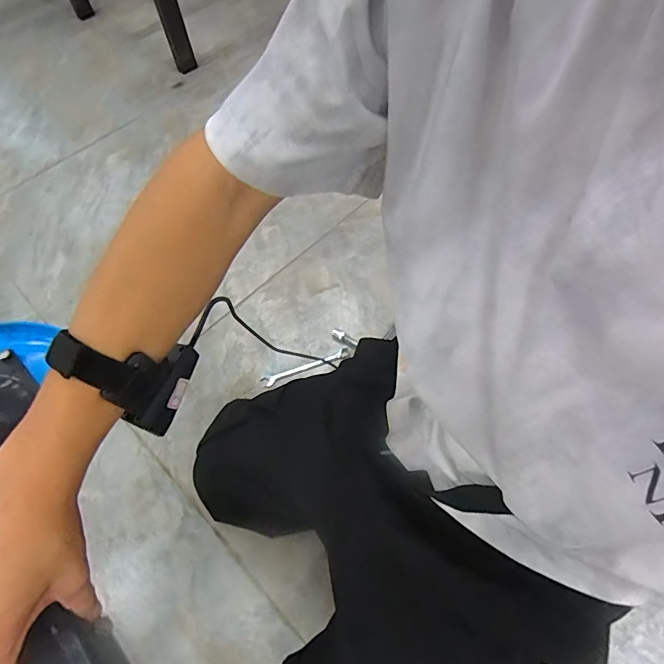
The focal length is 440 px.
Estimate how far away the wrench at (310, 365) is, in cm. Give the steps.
Edges: (262, 385), (349, 352)
Physical size parallel to the image plane ≈ 18.5 cm
Size in the image = sqrt((349 - 262)^2 + (385 - 352)^2) = 93 px
Depth = focal length * physical size / size in the image = 440 * 18.5 / 93 = 87.5 cm
